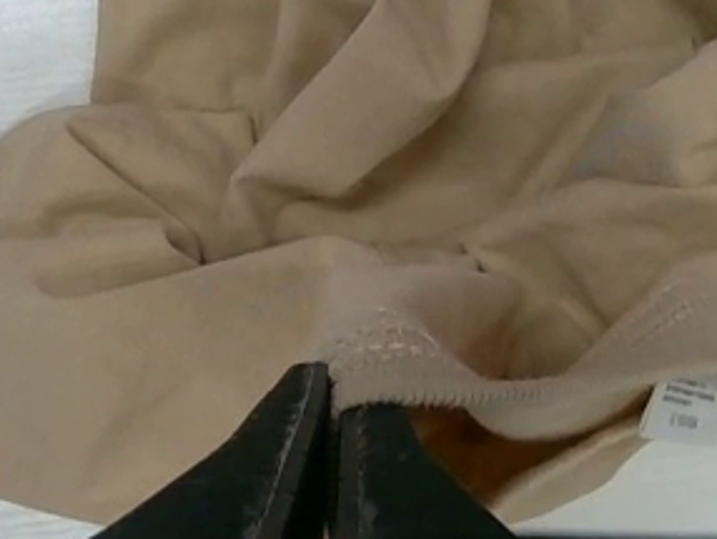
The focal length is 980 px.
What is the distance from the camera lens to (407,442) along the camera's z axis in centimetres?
10.9

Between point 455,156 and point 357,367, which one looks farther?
point 455,156

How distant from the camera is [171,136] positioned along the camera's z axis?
277 mm

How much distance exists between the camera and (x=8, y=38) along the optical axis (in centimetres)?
28.7

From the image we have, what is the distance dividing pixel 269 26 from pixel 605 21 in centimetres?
9.6

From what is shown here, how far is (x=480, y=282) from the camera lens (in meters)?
0.24

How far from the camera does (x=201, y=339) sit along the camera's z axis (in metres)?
0.26

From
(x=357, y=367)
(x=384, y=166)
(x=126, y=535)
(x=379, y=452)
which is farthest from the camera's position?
(x=384, y=166)

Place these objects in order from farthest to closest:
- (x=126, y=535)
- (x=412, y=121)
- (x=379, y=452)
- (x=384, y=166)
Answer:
(x=384, y=166)
(x=412, y=121)
(x=379, y=452)
(x=126, y=535)

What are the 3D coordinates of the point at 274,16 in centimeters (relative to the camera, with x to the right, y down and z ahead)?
(-2.4, -7.1, 27.7)

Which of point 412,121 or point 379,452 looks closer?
point 379,452

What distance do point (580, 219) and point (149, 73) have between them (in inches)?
5.14

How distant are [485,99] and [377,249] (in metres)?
0.05

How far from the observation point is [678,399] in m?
0.18

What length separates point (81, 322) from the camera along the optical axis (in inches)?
10.01

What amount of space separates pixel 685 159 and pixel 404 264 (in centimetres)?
7.6

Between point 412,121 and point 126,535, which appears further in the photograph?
point 412,121

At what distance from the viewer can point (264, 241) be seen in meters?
0.27

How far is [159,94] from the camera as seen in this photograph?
11.29 inches

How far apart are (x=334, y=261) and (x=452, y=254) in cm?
3.3

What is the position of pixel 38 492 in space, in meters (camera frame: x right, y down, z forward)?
(-0.087, 0.061, 0.268)

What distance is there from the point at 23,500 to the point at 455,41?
169mm

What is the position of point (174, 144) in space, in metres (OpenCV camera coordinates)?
(-0.051, -0.035, 0.275)
